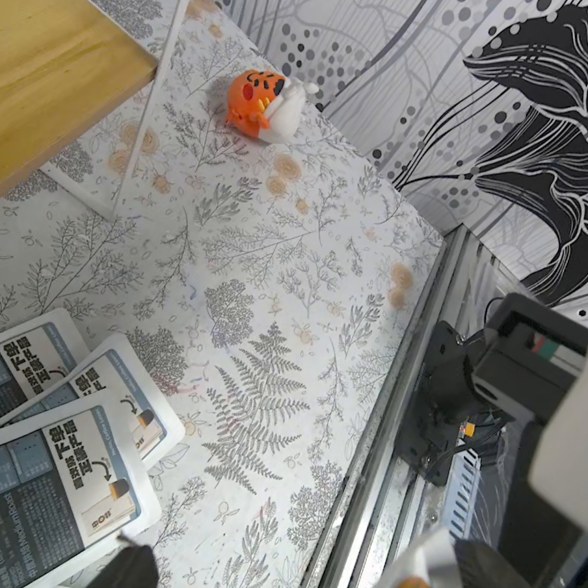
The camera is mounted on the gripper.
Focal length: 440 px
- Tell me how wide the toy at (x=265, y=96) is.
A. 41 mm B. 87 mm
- B
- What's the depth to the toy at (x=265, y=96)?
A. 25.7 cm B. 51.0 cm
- B
